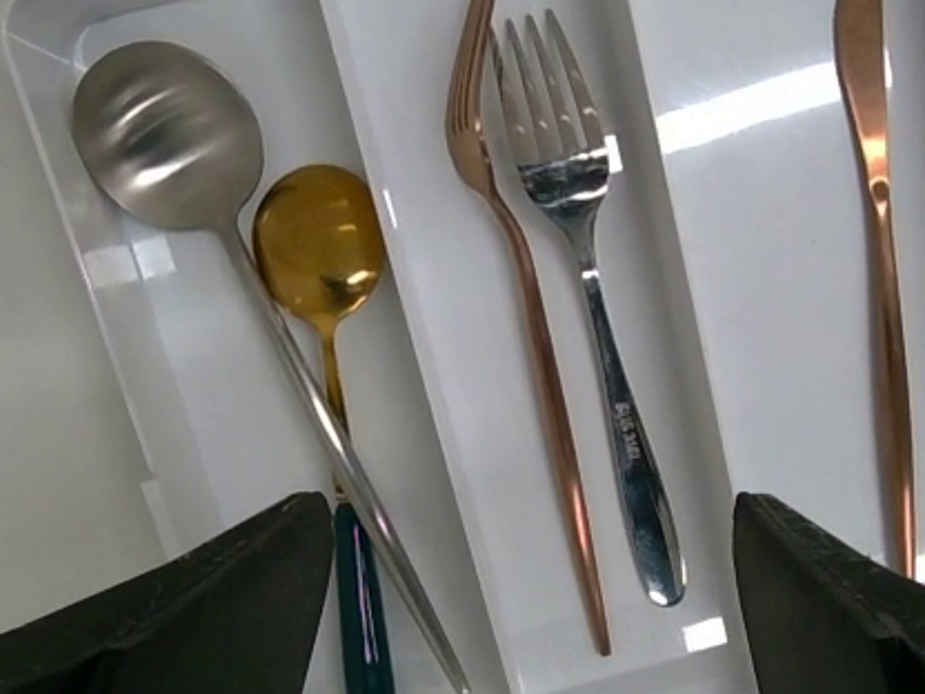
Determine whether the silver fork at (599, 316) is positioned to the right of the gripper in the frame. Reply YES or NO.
YES
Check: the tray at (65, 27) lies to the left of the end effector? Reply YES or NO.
YES
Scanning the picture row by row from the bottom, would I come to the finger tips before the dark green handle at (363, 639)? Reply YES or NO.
NO
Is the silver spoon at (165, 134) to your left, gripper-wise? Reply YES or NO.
YES
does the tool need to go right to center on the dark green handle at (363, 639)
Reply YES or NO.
NO
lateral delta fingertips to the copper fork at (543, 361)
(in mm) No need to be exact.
right: 1 millimeter
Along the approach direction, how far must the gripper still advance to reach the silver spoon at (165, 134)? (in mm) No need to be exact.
127 millimeters
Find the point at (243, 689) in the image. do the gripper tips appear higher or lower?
higher
